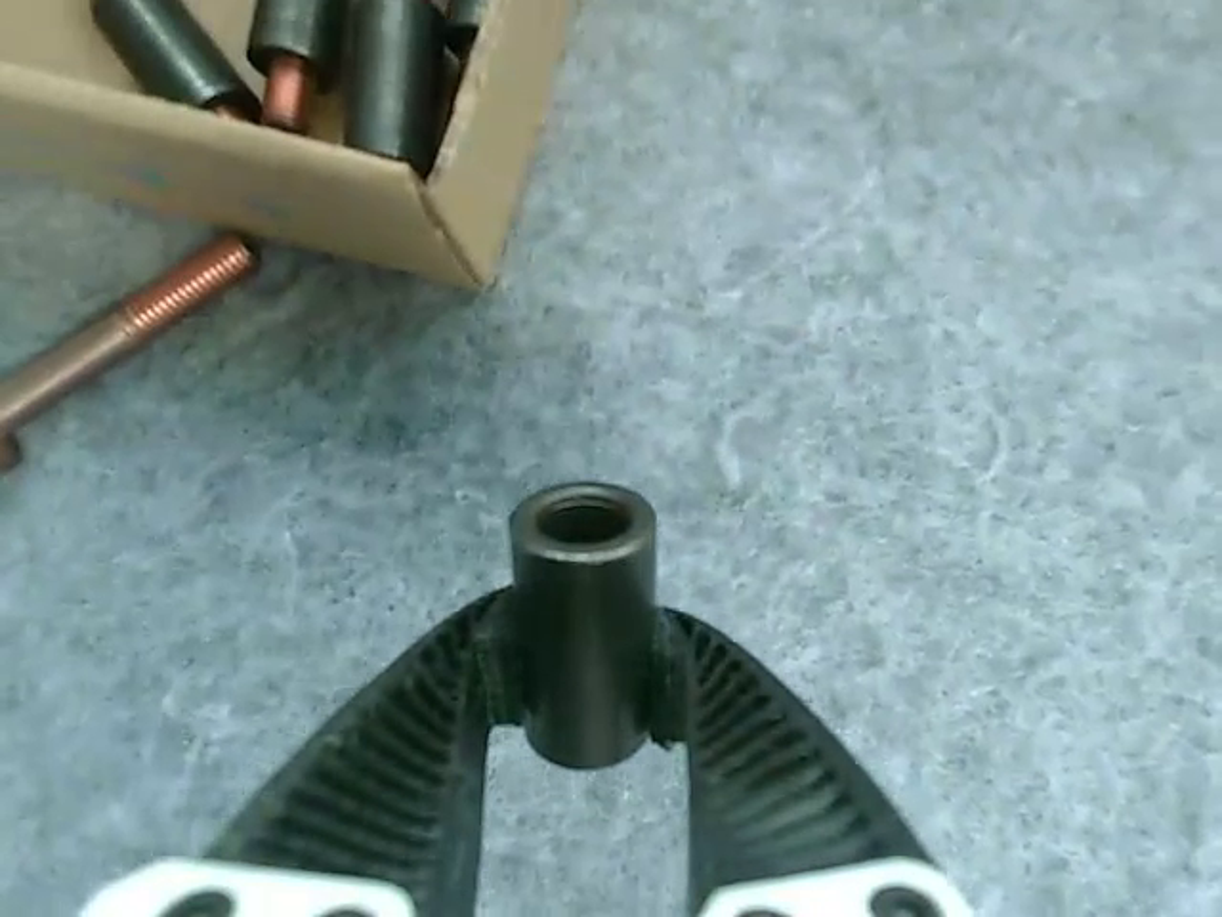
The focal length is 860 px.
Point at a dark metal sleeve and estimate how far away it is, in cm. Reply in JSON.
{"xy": [396, 52], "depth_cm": 16.6}
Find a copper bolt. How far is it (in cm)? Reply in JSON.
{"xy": [226, 258], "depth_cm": 17.7}
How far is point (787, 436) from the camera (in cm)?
17.1
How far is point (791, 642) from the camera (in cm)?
16.6
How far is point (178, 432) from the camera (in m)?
0.18
